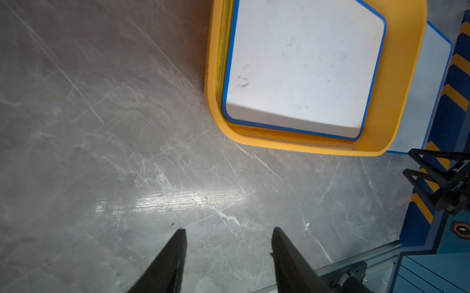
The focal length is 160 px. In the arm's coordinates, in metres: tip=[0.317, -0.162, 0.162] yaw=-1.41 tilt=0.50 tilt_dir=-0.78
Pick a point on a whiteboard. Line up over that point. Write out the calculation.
Whiteboard: at (306, 47)
Going straight down, the gripper lands at: (187, 164)
Gap right in the image ~ 0.169 m
Gap up in the image ~ 0.151 m
Image right, in the arm's axes = (cos(yaw), sin(yaw)) = (cos(-1.41), sin(-1.41)) = (0.160, -0.987)
Image up, in the arm's axes = (-sin(yaw), cos(yaw)) = (0.987, 0.160)
Move = gap right * image right + gap up * image up = 0.169 * (0.160, -0.987) + 0.151 * (0.987, 0.160) = (0.176, -0.143) m
New position = tip + move = (0.317, -0.162) + (0.176, -0.143) = (0.493, -0.305) m
Length of the move = sqrt(0.176**2 + (-0.143)**2) = 0.227 m
Lined up before the move (within 0.02 m)? 0.227 >= 0.02, so no
